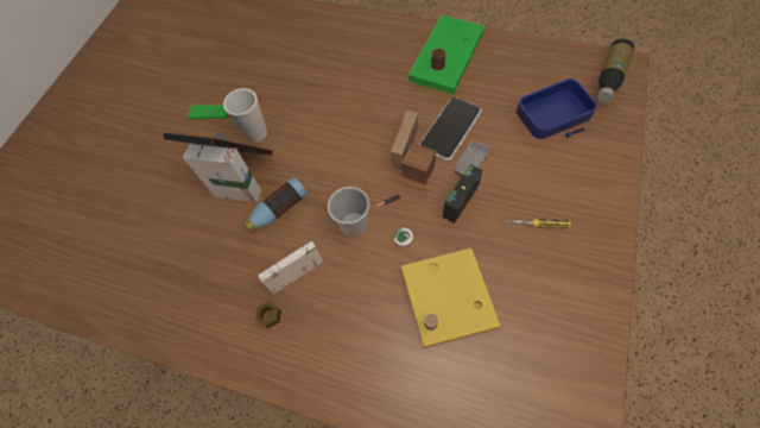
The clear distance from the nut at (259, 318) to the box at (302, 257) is 1.9 cm.
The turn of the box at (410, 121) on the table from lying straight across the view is 71 degrees.
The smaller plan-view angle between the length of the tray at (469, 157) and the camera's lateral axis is 57 degrees.
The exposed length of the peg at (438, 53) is 3.5 cm.
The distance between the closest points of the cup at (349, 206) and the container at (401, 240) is 5.6 cm.
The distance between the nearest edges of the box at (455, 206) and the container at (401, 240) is 7.1 cm.
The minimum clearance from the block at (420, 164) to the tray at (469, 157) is 4.0 cm.
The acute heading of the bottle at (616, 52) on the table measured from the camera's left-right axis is 64 degrees.
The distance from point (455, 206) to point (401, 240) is 12.3 cm.
